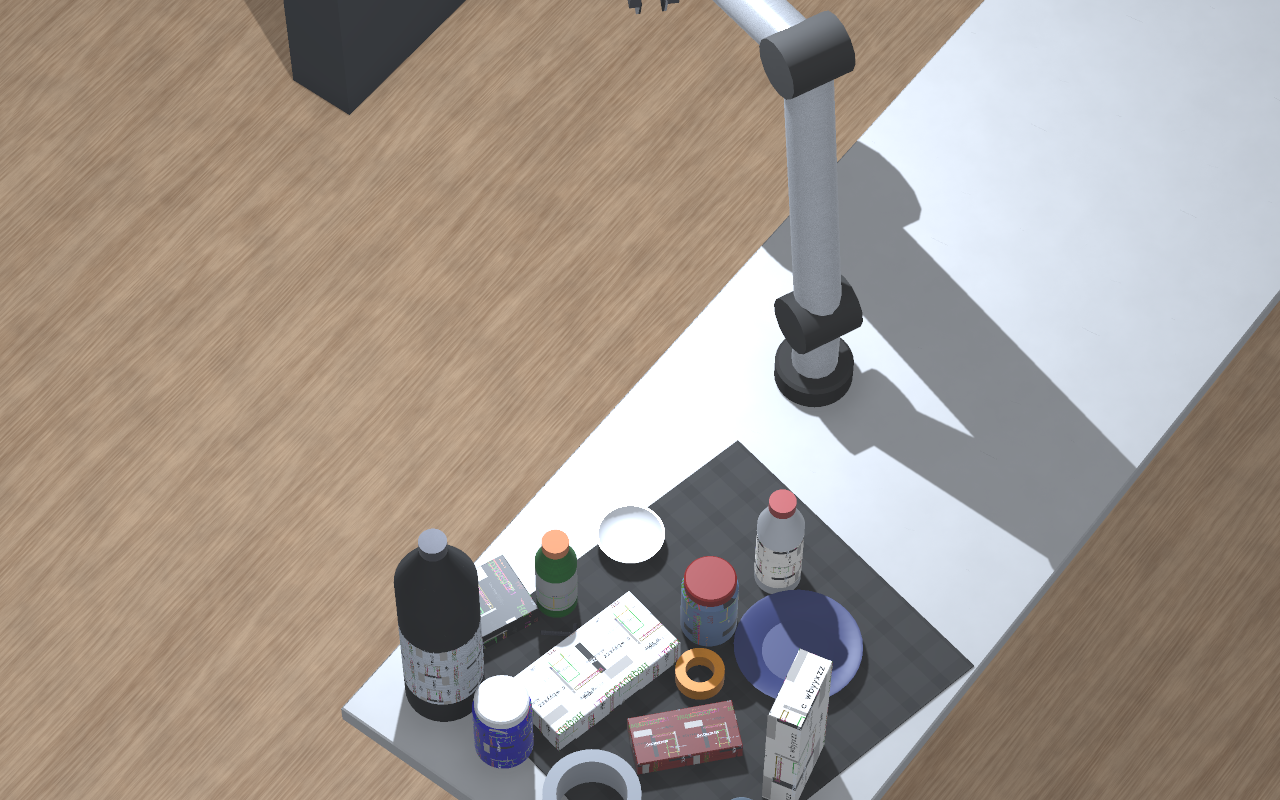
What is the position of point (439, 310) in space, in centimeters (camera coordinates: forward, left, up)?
(496.3, 28.3, 12.6)

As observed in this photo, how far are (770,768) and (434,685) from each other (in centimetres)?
37.1

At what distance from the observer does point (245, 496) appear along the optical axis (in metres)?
4.79

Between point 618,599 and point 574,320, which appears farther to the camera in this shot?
point 574,320

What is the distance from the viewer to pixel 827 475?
13.191 ft

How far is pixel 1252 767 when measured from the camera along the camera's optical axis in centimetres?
457.5

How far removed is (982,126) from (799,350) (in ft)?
1.58

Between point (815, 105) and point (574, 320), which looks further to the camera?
point (574, 320)

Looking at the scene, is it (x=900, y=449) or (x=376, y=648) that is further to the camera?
(x=376, y=648)

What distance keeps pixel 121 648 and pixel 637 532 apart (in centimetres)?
99.0

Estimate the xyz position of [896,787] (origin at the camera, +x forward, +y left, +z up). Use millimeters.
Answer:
(4557, -332, -501)

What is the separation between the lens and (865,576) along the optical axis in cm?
394.6

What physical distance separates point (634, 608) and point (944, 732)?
854mm

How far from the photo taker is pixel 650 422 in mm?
4059

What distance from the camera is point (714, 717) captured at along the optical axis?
12.529ft

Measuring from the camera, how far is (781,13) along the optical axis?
3.68 m

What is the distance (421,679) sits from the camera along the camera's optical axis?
377.3 centimetres
